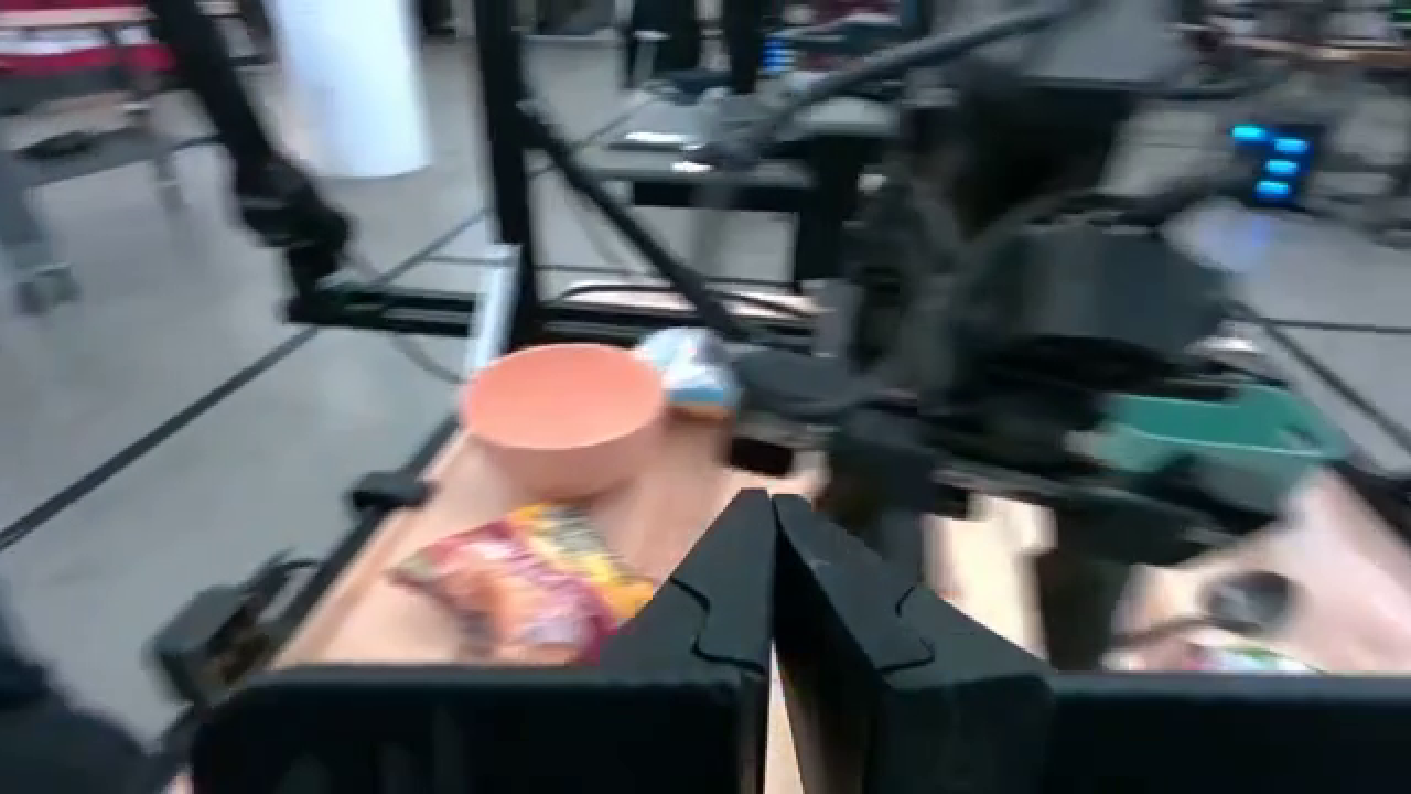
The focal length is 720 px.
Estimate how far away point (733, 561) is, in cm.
7.8
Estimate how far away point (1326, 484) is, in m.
0.570
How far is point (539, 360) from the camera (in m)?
0.575
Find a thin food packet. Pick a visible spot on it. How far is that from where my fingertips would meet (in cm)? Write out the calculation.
Where the fingertips would meet: at (775, 522), depth ≈ 10.9 cm
Thin food packet: at (532, 614), depth ≈ 38.2 cm
Ahead = object depth - fingertip depth = 38.2 - 10.9 = 27.3 cm
Right of the fingertips ≈ -10.3 cm
Down from the fingertips ≈ 9.6 cm
Total distance = √(ahead² + right² + down²) = √(27.3² + (-10.3)² + 9.6²) = 30.7 cm
